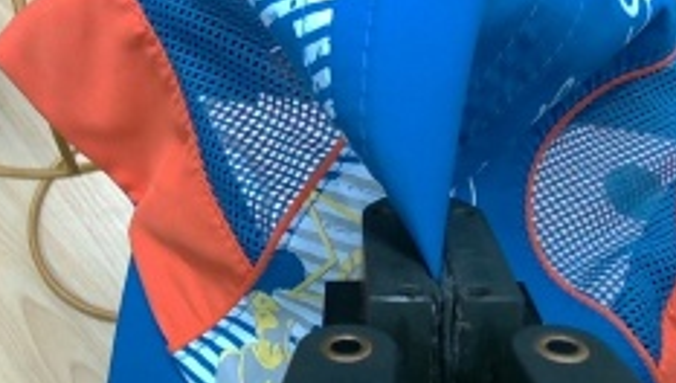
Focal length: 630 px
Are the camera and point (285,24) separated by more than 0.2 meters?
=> nope
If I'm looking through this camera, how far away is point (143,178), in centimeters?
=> roughly 14.9 centimeters
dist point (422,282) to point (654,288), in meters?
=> roughly 0.069 meters
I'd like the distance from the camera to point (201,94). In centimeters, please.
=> roughly 13.2 centimeters
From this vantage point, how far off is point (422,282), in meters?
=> roughly 0.083 meters
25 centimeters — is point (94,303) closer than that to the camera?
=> nope
